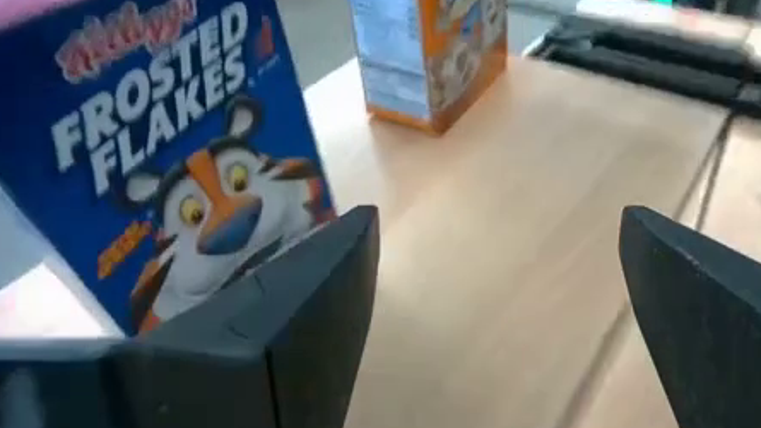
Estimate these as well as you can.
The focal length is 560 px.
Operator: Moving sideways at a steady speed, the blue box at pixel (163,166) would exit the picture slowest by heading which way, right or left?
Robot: Right.
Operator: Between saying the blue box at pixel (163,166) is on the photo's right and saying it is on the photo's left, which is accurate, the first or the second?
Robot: The second.
